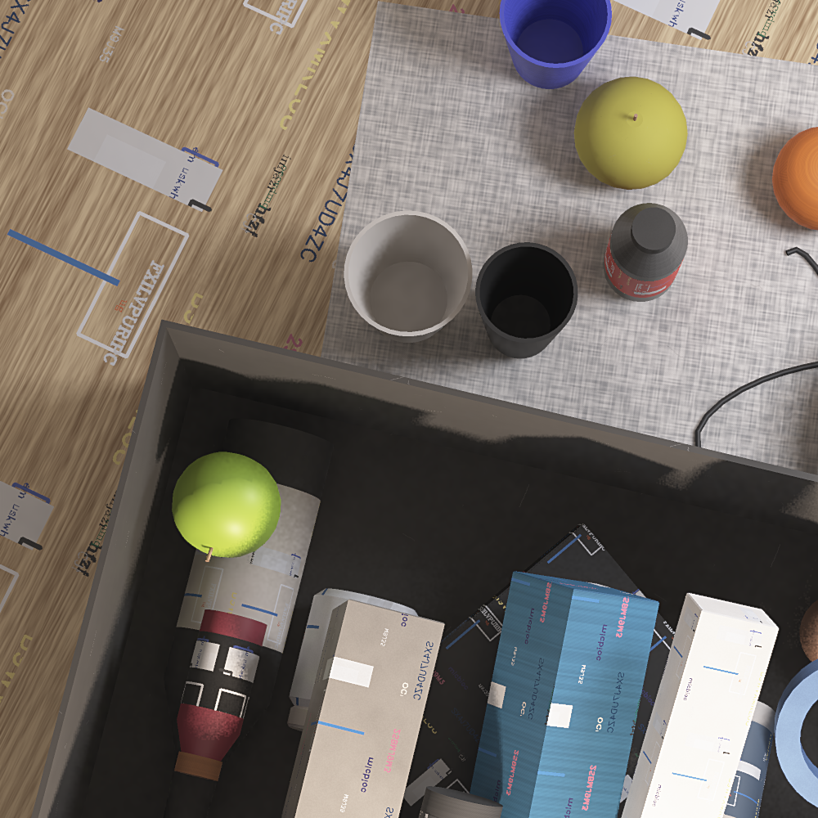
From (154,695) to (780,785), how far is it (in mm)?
446

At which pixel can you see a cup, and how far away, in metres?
(554, 37), 2.052 metres

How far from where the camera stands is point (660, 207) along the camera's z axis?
1.945 metres

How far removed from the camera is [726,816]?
1804 millimetres

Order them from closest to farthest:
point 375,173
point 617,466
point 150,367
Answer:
point 150,367, point 617,466, point 375,173

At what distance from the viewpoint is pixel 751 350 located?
2017 millimetres

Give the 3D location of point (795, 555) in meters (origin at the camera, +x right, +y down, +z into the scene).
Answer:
(0.275, 0.104, 1.989)

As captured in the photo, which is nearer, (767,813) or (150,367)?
(150,367)

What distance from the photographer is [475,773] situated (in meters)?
1.833

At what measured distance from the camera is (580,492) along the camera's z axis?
1.997 m

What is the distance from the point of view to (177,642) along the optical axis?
1923 mm

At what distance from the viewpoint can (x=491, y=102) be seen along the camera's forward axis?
204.8 centimetres

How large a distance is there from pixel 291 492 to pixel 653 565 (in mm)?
268

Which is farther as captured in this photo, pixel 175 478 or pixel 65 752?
pixel 175 478

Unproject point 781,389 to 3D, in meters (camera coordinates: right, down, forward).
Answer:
(0.268, -0.014, 2.012)

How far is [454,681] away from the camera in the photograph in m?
1.875

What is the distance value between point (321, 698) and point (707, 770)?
251 mm

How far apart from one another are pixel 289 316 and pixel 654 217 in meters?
0.284
